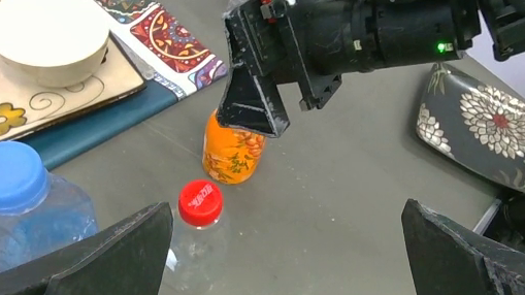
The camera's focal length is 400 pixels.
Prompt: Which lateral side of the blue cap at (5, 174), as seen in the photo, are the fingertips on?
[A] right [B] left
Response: [A]

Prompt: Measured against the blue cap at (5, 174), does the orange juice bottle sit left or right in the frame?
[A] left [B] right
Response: [B]

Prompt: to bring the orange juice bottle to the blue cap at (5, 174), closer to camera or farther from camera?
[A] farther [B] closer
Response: [B]

